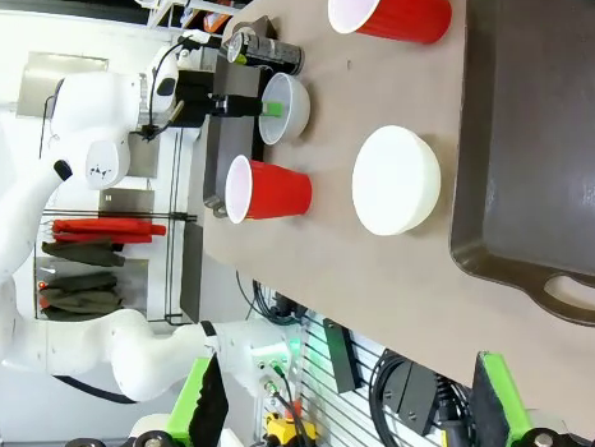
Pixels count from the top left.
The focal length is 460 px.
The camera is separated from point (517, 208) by 371 mm.
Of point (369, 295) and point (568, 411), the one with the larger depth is point (369, 295).
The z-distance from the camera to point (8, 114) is 2848 mm.
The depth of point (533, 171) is 356 mm.
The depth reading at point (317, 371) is 921 mm.
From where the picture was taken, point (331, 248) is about 632 mm away.
